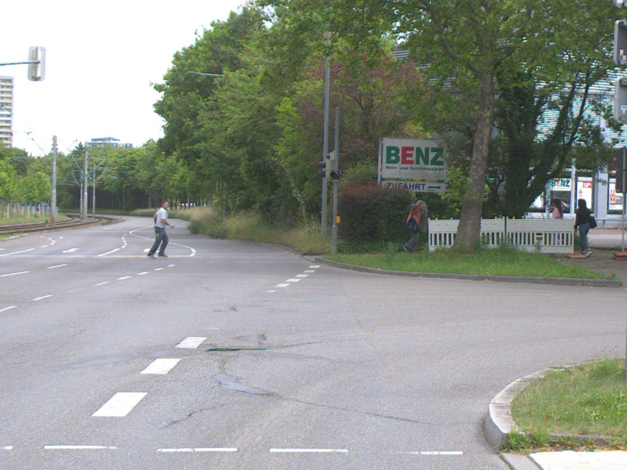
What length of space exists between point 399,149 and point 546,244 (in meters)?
7.99

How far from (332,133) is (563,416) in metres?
47.1

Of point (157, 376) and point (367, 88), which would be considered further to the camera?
point (367, 88)

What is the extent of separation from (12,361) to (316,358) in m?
3.05

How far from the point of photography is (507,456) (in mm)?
11067

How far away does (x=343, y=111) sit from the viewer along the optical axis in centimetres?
5767

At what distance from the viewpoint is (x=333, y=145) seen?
59672 millimetres

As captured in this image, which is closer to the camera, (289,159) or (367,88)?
(367,88)

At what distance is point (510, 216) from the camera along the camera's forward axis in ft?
176

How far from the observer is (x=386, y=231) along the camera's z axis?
55944mm

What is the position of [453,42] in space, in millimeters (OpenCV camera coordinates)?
(3975, -5426, 50139)

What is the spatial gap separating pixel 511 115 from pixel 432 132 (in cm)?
563

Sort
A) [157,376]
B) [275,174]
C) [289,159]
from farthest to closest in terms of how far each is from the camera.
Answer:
[275,174]
[289,159]
[157,376]

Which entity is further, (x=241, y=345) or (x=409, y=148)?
(x=409, y=148)

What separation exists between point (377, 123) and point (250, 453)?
48.7m

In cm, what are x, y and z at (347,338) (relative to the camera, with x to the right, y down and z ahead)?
(39, 119, 2045)

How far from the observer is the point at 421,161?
55.2 m

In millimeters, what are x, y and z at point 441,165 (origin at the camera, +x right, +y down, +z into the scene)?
(4012, -2156, 55204)

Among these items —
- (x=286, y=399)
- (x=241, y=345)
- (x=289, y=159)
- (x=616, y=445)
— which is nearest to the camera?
(x=616, y=445)

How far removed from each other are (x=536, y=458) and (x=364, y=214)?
4263 cm

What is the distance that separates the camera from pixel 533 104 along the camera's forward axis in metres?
54.1

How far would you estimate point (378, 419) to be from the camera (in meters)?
13.0

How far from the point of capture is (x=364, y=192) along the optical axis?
5360 cm
